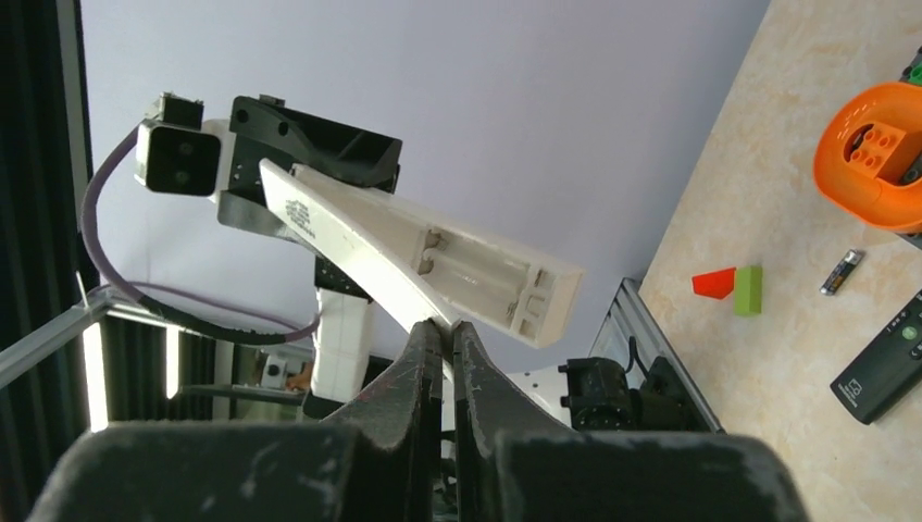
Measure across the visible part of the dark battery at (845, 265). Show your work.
True size ≈ 4.3 cm
Endpoints: (824, 294), (858, 250)
Apparent size = √((858 − 824)² + (294 − 250)²) = 56 px
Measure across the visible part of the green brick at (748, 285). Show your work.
True size ≈ 5.3 cm
Endpoints: (747, 316), (749, 267)
Apparent size = √((749 − 747)² + (316 − 267)²) = 49 px
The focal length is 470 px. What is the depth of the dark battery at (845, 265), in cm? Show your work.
Depth = focal length × true size ÷ apparent size = 470 × 4.3 ÷ 56 = 36.1 cm
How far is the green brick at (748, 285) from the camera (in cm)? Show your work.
Depth = focal length × true size ÷ apparent size = 470 × 5.3 ÷ 49 = 50.8 cm
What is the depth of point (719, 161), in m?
0.621
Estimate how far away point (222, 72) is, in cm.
70.2
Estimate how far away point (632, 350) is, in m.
0.715
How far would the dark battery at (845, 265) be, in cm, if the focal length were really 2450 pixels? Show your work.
Depth = focal length × true size ÷ apparent size = 2450 × 4.3 ÷ 56 = 188.1 cm
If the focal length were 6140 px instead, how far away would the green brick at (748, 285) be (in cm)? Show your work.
Depth = focal length × true size ÷ apparent size = 6140 × 5.3 ÷ 49 = 664.1 cm
